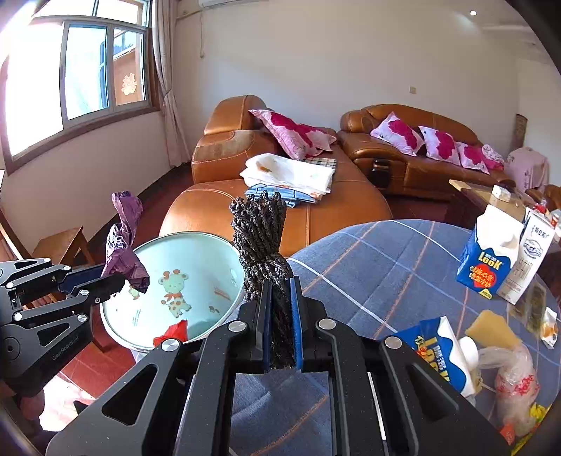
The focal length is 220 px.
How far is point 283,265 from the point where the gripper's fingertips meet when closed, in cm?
1.5

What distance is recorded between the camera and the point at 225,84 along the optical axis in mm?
2053

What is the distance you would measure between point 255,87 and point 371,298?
100.44 inches

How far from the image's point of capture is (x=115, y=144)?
4.434 ft

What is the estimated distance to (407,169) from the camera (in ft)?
4.994

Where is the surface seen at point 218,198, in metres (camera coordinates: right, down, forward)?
(-0.256, -0.137, 0.912)

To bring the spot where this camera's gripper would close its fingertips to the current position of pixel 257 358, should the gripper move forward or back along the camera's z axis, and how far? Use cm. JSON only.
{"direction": "back", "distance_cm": 6.8}

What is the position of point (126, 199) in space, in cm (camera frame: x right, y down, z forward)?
(-18.2, -3.7, 21.3)

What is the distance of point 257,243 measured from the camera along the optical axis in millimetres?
142

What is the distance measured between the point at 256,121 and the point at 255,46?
1453 millimetres

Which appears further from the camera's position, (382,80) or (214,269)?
(382,80)

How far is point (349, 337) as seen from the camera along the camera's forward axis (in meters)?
0.065

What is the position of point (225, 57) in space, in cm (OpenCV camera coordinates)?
(-60.4, -200.4, 185.8)

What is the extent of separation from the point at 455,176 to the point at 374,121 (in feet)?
3.267

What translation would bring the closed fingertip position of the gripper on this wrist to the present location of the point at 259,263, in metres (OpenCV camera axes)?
(-0.012, -0.015, 0.008)

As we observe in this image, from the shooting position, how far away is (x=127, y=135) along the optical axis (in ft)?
4.860

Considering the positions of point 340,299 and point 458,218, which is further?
point 458,218

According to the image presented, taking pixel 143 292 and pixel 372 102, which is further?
pixel 372 102

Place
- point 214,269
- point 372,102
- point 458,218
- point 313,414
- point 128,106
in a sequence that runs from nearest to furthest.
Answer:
point 313,414
point 214,269
point 458,218
point 128,106
point 372,102

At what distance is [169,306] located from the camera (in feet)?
1.244

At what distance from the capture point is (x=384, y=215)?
0.797 meters

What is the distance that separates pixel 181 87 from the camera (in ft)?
6.658

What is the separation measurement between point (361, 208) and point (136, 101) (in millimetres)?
2267

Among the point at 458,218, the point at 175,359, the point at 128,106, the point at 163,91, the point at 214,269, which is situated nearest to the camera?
the point at 175,359

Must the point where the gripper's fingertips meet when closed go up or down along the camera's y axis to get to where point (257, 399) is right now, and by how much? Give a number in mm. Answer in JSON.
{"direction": "down", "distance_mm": 89}

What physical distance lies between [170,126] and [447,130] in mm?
3215

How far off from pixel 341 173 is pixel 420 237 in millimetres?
937
